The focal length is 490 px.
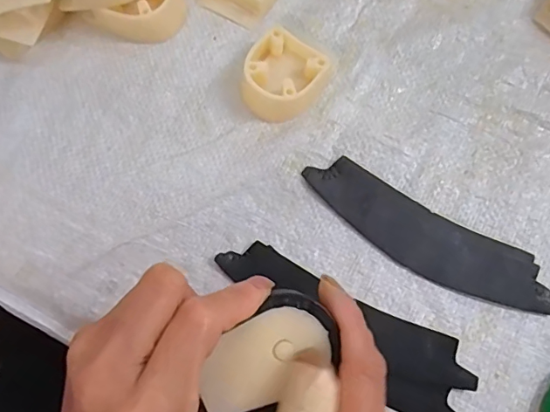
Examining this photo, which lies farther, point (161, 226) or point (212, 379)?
point (161, 226)

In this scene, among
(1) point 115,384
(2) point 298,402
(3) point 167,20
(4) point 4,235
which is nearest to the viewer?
(1) point 115,384

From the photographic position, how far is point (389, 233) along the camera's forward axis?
0.967ft

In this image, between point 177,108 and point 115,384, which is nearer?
point 115,384

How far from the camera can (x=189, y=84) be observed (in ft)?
1.052

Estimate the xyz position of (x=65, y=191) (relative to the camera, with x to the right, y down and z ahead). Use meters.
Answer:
(-0.126, -0.009, 0.296)

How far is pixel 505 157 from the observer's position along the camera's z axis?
12.21 inches

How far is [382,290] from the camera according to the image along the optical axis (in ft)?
0.942

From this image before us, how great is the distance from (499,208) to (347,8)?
0.542 ft

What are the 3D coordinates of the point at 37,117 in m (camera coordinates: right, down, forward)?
(-0.150, -0.056, 0.311)

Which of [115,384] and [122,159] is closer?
[115,384]

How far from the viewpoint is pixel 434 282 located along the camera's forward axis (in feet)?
0.950

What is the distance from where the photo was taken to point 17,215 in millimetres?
292

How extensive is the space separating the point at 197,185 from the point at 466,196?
0.165 metres

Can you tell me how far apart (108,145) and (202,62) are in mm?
82

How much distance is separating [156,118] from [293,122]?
0.286 ft

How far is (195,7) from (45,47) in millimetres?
103

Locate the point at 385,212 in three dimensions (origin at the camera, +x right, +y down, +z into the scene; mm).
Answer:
(67, 4, 296)

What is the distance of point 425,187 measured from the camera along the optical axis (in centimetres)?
30.4

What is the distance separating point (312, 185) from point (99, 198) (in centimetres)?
12.8

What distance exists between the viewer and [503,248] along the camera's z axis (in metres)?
0.292

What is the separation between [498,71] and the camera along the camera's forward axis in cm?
32.3

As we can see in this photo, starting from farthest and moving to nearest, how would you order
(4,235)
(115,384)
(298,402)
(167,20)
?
(167,20) → (4,235) → (298,402) → (115,384)
